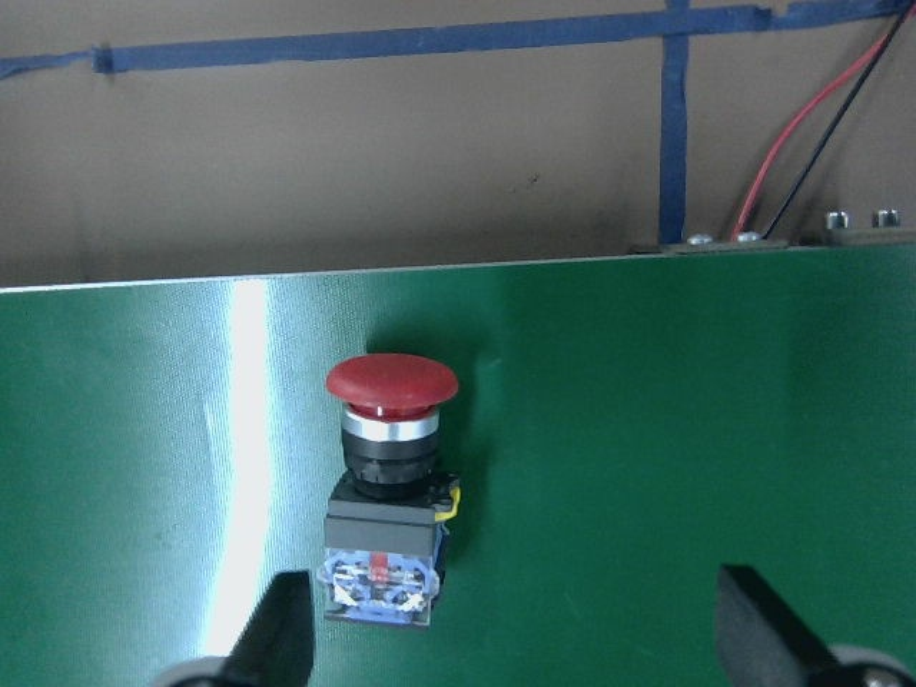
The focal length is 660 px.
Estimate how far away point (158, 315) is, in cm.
21.8
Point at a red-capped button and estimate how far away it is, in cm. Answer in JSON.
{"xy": [382, 385], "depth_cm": 19.2}
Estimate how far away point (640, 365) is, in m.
0.207
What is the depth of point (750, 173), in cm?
25.9
